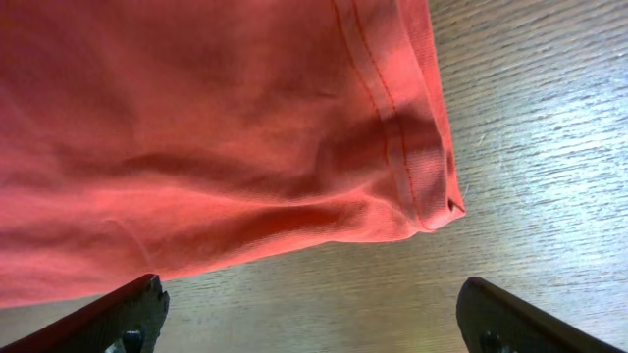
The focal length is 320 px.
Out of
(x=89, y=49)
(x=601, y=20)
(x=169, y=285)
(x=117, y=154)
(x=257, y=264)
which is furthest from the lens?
(x=169, y=285)

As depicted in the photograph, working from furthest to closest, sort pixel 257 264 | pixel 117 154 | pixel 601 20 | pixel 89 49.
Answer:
pixel 257 264
pixel 117 154
pixel 89 49
pixel 601 20

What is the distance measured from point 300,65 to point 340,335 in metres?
0.158

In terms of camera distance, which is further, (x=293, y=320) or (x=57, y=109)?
(x=293, y=320)

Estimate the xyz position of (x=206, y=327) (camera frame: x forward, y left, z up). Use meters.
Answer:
(0.212, 0.070, -0.102)

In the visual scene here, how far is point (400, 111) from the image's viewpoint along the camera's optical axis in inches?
4.55

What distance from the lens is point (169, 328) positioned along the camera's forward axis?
0.221 m

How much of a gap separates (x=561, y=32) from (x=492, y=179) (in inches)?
2.13

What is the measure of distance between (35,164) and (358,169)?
167 mm

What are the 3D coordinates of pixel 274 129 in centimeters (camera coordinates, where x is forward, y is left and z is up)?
(12.9, 1.5, 1.8)

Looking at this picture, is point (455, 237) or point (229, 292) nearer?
point (455, 237)

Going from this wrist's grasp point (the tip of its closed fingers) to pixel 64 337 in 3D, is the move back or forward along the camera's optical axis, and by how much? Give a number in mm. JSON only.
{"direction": "back", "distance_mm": 36}

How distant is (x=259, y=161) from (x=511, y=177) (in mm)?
102

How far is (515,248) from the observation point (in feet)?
0.457

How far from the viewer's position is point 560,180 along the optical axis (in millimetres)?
121

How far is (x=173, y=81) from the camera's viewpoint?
0.128 m

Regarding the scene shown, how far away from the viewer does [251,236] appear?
0.152 metres

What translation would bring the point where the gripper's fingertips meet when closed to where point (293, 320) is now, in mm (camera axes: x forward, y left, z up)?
(97, 10, -53)

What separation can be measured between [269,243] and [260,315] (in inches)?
2.83

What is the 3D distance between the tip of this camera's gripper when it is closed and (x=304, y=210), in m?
0.051

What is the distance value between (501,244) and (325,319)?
10.4 centimetres

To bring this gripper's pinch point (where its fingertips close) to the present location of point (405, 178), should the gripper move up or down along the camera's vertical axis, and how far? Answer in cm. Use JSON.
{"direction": "up", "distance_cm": 3.4}

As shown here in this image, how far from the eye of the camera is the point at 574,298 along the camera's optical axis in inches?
5.79

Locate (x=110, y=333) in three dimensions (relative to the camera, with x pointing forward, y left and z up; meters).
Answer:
(0.070, 0.045, -0.035)

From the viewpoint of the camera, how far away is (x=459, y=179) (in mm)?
128

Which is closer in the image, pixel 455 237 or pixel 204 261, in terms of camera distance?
pixel 455 237

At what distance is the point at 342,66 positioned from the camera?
0.368ft
